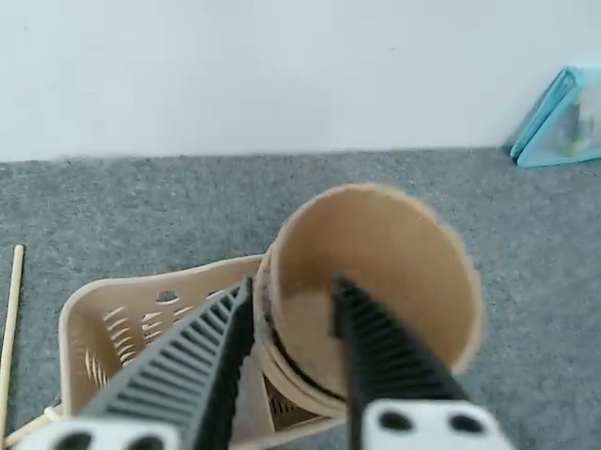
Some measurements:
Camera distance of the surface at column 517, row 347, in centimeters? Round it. about 37 cm
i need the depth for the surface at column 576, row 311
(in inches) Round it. about 16 in
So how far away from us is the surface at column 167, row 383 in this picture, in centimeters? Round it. about 9 cm
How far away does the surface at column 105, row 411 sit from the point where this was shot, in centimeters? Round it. about 8 cm
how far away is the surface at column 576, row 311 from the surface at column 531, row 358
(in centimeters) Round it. about 8 cm
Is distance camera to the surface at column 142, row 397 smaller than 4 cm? no
